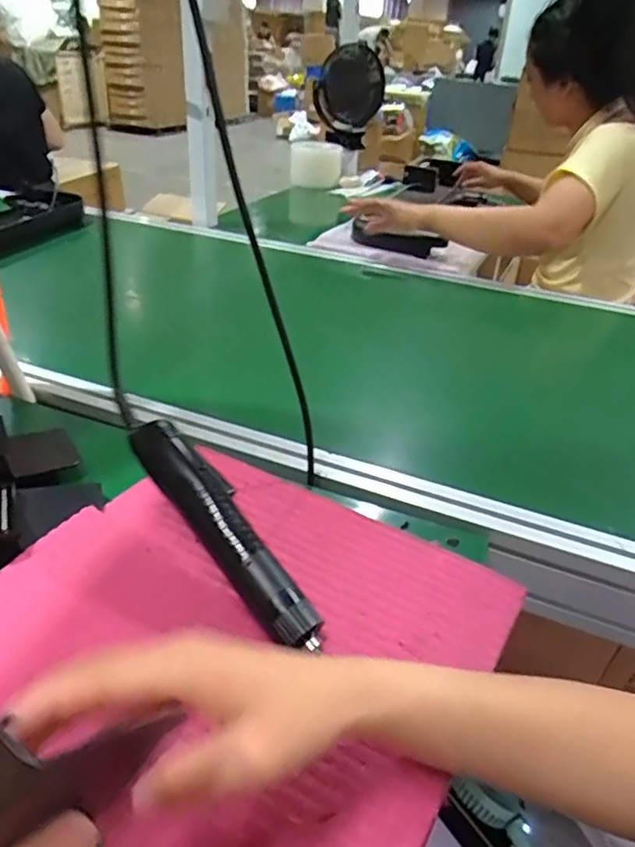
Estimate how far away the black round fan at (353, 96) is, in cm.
172.0
